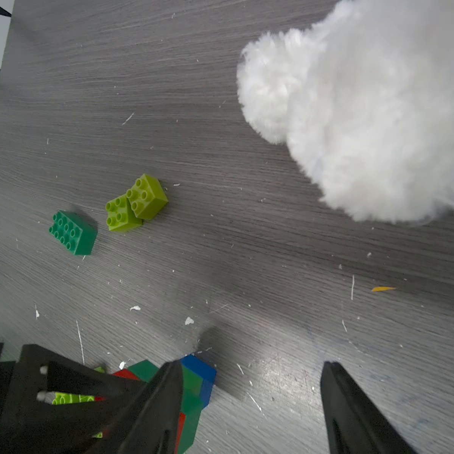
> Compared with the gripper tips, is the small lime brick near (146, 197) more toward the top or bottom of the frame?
top
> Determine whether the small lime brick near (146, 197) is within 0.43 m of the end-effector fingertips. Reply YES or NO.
YES
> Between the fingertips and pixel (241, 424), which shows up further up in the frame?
the fingertips
